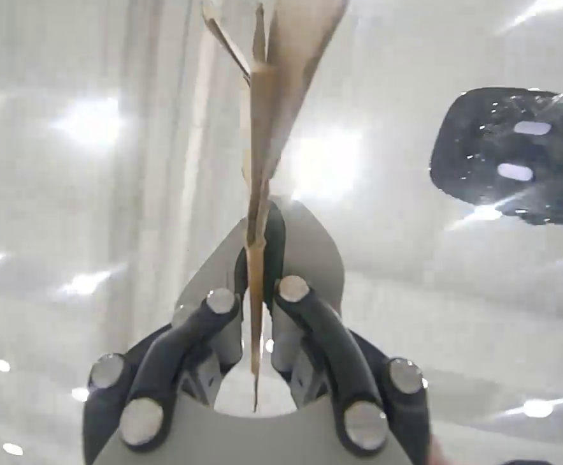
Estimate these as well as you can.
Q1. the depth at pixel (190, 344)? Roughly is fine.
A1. Close to 7 cm.

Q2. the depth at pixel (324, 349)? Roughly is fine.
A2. Close to 7 cm.

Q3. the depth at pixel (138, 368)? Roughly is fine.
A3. Close to 7 cm.

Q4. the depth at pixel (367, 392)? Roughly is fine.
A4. Close to 6 cm.

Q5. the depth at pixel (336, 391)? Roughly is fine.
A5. Close to 7 cm.

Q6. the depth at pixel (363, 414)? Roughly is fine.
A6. Close to 6 cm.

